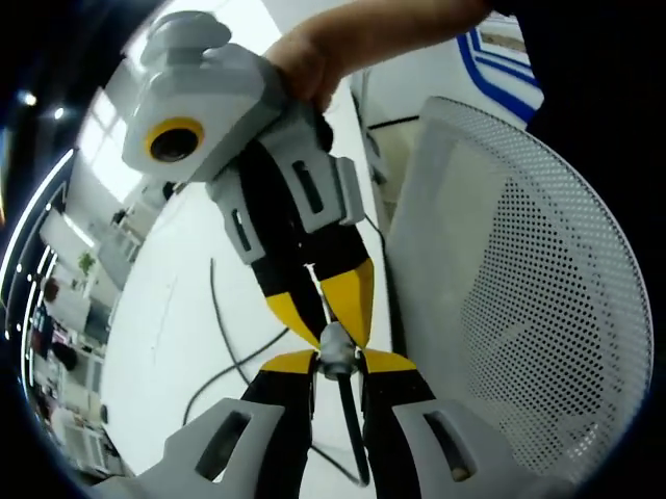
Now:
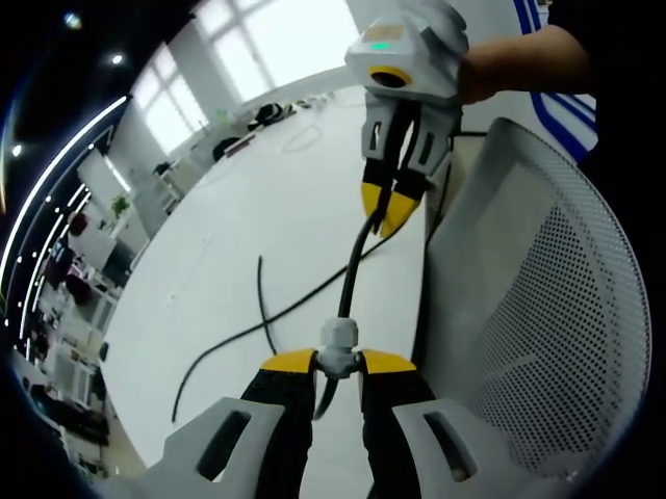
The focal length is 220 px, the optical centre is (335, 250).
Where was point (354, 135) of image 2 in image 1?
hidden
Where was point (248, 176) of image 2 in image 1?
[198, 209]
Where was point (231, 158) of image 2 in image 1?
[180, 195]
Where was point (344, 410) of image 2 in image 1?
[339, 428]
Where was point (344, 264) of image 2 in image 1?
hidden
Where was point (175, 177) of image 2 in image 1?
[132, 223]
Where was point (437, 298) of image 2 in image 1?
[405, 296]
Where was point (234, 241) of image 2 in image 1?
[196, 280]
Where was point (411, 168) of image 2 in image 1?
moved
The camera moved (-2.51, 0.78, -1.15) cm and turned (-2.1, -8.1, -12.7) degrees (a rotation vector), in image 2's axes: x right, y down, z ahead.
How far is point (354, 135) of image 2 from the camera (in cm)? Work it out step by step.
In image 1: hidden, so can't triangulate
Depth ≈ 70.7 cm
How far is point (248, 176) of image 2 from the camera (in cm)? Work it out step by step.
In image 1: (198, 209)
Lens distortion: too large to triangulate
Depth ≈ 78.2 cm
